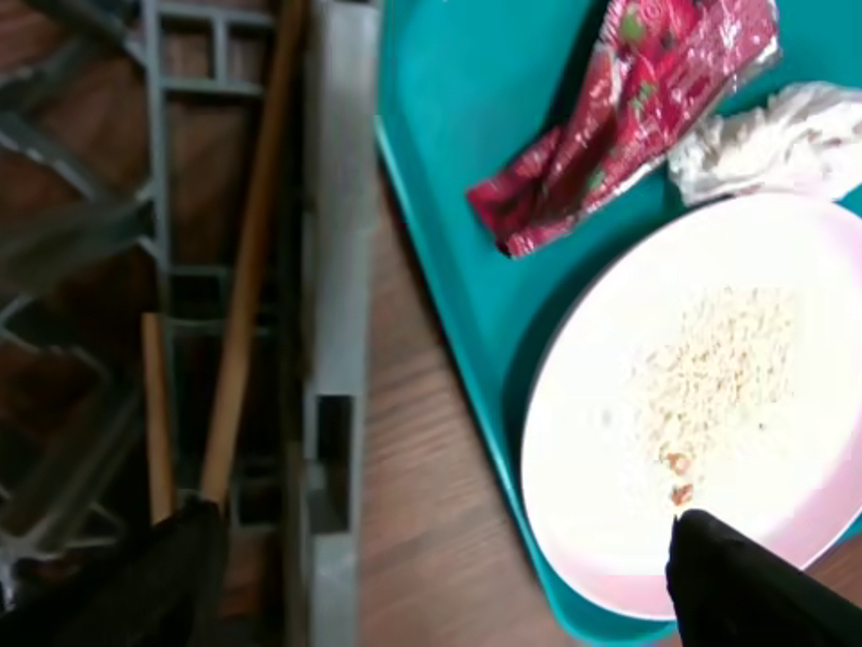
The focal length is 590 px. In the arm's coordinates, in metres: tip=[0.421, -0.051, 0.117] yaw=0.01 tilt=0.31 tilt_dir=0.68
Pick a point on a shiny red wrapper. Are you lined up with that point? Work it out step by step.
Shiny red wrapper: pixel (629, 90)
Going straight down, the gripper lands at: (365, 335)
Offset right in the image ~ 0.082 m
Offset up in the image ~ 0.081 m
Image right, in the arm's axes = (cos(yaw), sin(yaw)) = (cos(0.01), sin(0.01)) = (1.000, 0.010)
Image up, in the arm's axes = (-sin(yaw), cos(yaw)) = (-0.010, 1.000)
Move = offset right * image right + offset up * image up = 0.082 * (1.000, 0.010) + 0.081 * (-0.010, 1.000) = (0.081, 0.082) m
New position = tip + move = (0.421, -0.051) + (0.081, 0.082) = (0.502, 0.031) m
Distance to move = sqrt(0.081**2 + 0.082**2) = 0.115 m
Lined up (within 0.02 m)? 0.115 >= 0.02, so no
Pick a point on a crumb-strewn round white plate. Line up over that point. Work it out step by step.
Crumb-strewn round white plate: pixel (737, 396)
Going straight down, the gripper lands at: (365, 335)
Offset right in the image ~ 0.157 m
Offset up in the image ~ -0.036 m
Image right, in the arm's axes = (cos(yaw), sin(yaw)) = (cos(0.01), sin(0.01)) = (1.000, 0.010)
Image up, in the arm's axes = (-sin(yaw), cos(yaw)) = (-0.010, 1.000)
Move = offset right * image right + offset up * image up = 0.157 * (1.000, 0.010) + (-0.036) * (-0.010, 1.000) = (0.157, -0.034) m
New position = tip + move = (0.421, -0.051) + (0.157, -0.034) = (0.578, -0.085) m
Distance to move = sqrt(0.157**2 + (-0.034)**2) = 0.161 m
Lined up before the move (within 0.02 m)? 0.161 >= 0.02, so no
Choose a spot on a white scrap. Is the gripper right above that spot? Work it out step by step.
White scrap: pixel (791, 139)
Going straight down, the gripper lands at: (365, 335)
Offset right in the image ~ 0.143 m
Offset up in the image ~ 0.069 m
Image right, in the arm's axes = (cos(yaw), sin(yaw)) = (cos(0.01), sin(0.01)) = (1.000, 0.010)
Image up, in the arm's axes = (-sin(yaw), cos(yaw)) = (-0.010, 1.000)
Move = offset right * image right + offset up * image up = 0.143 * (1.000, 0.010) + 0.069 * (-0.010, 1.000) = (0.142, 0.070) m
New position = tip + move = (0.421, -0.051) + (0.142, 0.070) = (0.563, 0.019) m
Distance to move = sqrt(0.142**2 + 0.070**2) = 0.158 m
Lined up (within 0.02 m)? 0.158 >= 0.02, so no
